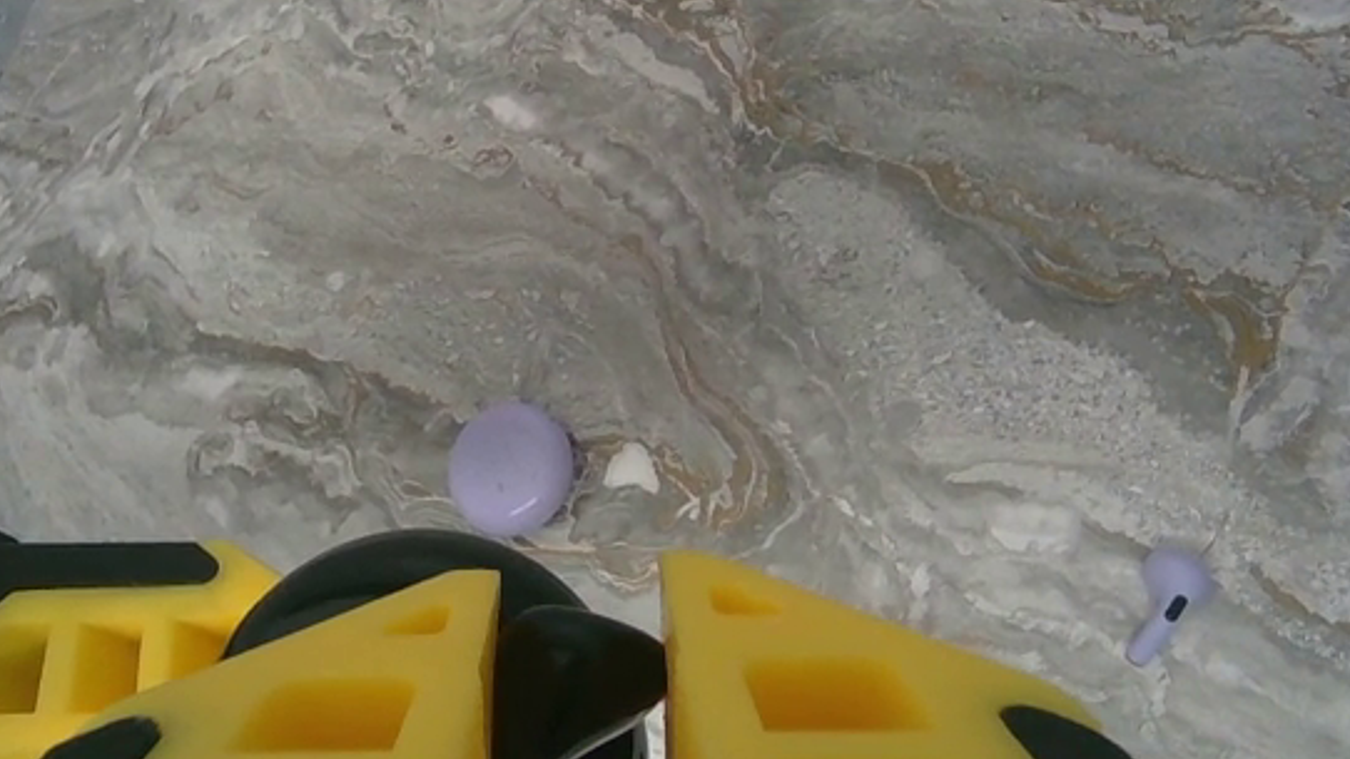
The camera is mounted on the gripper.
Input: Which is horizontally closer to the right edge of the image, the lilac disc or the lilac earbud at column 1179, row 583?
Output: the lilac earbud
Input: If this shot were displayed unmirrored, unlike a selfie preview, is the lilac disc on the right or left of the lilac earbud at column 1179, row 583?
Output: left
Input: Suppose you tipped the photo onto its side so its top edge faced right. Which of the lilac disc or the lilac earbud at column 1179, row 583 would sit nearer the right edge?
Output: the lilac disc
